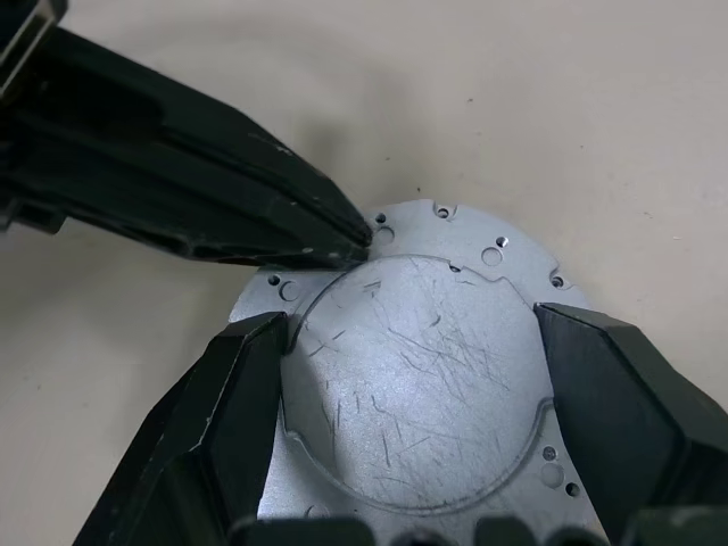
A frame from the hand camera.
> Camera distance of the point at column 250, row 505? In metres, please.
0.074 metres
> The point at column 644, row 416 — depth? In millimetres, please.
65 millimetres
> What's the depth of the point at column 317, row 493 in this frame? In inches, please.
3.6 inches
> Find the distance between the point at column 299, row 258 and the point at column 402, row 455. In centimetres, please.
4.8 centimetres
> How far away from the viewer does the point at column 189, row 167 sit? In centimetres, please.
8.3 centimetres
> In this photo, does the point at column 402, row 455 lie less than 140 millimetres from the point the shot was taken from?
Yep
